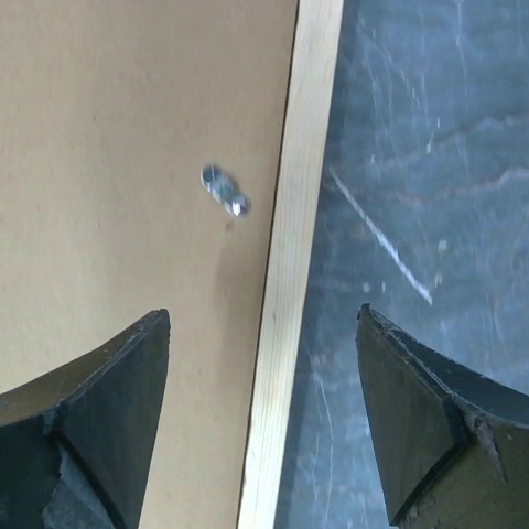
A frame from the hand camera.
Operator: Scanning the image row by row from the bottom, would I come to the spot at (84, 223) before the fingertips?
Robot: No.
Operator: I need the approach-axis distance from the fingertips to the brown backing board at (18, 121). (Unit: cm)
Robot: Around 8 centimeters.
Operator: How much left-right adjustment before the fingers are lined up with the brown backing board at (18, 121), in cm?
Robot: 10 centimeters left.
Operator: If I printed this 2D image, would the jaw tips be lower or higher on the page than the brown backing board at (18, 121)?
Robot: Lower.
